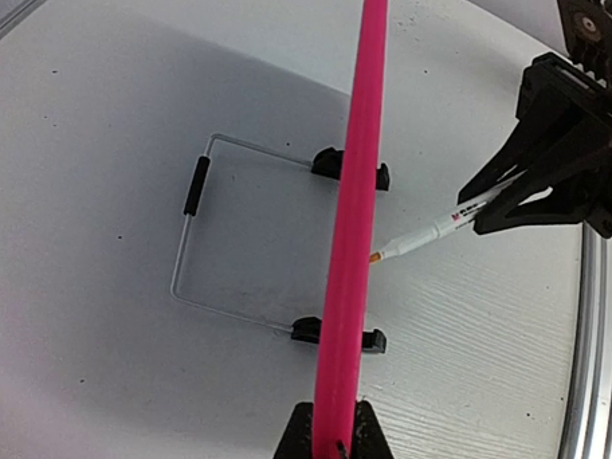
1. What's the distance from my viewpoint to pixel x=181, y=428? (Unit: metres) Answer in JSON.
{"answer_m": 0.308}
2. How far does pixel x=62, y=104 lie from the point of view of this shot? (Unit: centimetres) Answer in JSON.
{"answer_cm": 40.2}
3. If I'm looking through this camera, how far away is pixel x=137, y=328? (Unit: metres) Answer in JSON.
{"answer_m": 0.332}
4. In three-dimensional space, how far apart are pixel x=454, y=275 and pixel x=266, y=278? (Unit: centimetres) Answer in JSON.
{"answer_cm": 17.3}
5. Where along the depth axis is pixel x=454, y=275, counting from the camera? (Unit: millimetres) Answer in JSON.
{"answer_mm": 409}
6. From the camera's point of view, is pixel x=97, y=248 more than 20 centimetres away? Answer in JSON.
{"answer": true}
